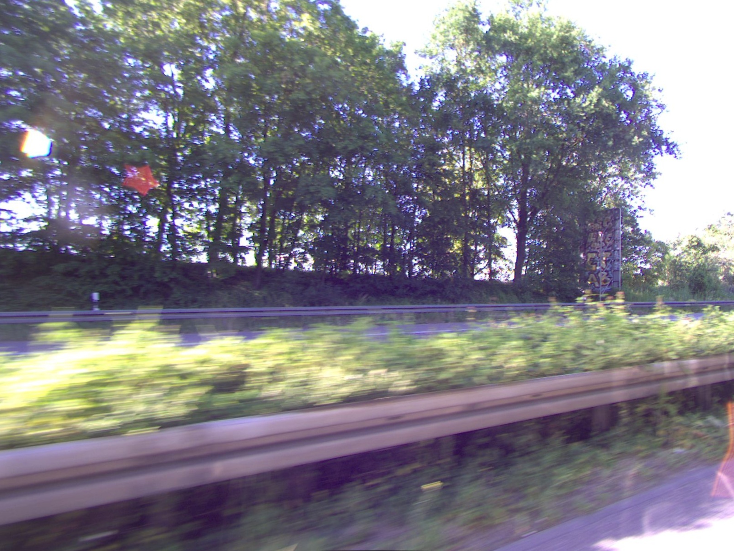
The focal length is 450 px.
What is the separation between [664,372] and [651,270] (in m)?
61.3

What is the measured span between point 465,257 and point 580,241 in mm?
11084

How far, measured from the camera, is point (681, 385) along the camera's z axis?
481 cm

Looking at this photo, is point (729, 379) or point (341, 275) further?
point (341, 275)

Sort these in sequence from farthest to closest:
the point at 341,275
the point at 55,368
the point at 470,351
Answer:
the point at 341,275
the point at 55,368
the point at 470,351

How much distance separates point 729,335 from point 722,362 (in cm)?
48

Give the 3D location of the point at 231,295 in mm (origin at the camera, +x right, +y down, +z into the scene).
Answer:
(-5770, 811, 19441)

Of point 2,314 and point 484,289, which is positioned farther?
point 484,289

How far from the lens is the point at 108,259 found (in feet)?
58.0

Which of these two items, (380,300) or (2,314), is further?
(380,300)

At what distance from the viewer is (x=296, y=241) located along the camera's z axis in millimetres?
21282

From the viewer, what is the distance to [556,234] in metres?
28.6

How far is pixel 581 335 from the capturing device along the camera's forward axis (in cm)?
422

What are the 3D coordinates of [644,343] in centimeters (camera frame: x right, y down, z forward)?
(264, 62, 424)

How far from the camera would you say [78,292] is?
17.0 metres

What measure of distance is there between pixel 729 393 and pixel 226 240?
17.0 metres

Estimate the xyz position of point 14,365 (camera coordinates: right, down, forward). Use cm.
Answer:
(-684, 168, 890)

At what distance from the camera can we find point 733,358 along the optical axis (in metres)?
5.27

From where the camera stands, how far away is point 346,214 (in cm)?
1820

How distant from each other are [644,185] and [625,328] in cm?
3884

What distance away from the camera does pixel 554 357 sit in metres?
3.69

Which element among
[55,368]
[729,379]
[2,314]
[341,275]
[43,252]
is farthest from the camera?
[341,275]

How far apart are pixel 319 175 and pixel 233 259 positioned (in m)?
8.16
